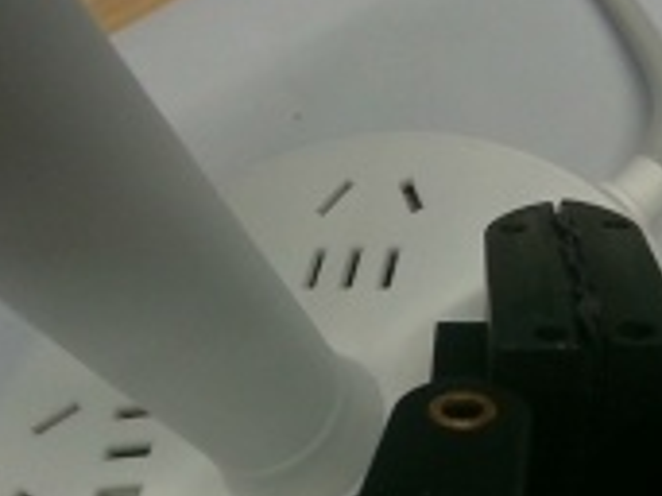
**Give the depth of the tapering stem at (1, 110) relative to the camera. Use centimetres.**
approximately 6.8 cm

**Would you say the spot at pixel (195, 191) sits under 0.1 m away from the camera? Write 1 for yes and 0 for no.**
1

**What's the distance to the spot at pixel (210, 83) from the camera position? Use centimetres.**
approximately 23.2 cm

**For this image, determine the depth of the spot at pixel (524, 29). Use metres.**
approximately 0.199 m

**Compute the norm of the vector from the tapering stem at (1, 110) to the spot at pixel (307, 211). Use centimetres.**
approximately 8.1 cm

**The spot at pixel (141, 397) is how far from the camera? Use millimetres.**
approximately 97 mm

